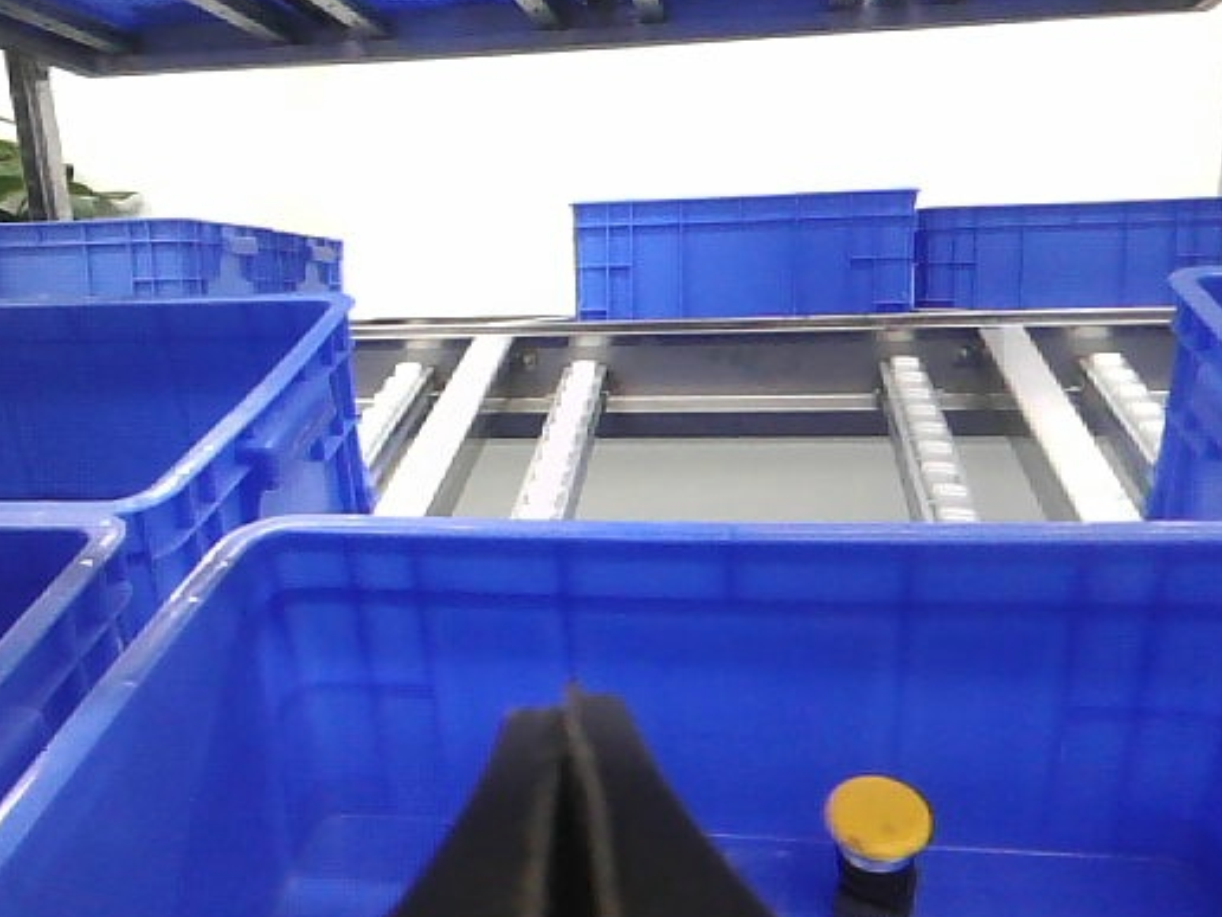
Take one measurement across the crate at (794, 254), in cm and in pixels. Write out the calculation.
Real size ≈ 38.1 cm
Endpoints: (576, 264), (912, 250)
Size in pixels = sqrt((912 - 576)^2 + (264 - 250)^2) = 336 px
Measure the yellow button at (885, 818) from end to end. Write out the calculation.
Real size ≈ 3.7 cm
Endpoints: (827, 818), (931, 818)
Size in pixels = 931 - 827 = 104 px
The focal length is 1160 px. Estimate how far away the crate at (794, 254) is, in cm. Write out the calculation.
Depth = focal length * real size / size in pixels = 1160 * 38.1 / 336 = 131.5 cm
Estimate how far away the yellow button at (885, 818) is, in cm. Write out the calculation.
Depth = focal length * real size / size in pixels = 1160 * 3.7 / 104 = 41.3 cm
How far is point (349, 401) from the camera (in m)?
0.75
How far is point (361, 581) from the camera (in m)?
0.49
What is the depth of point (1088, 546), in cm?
43.4
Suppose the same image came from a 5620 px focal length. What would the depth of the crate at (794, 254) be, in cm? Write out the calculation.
Depth = focal length * real size / size in pixels = 5620 * 38.1 / 336 = 637.3 cm
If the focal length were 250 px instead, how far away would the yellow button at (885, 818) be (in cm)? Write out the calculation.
Depth = focal length * real size / size in pixels = 250 * 3.7 / 104 = 8.9 cm
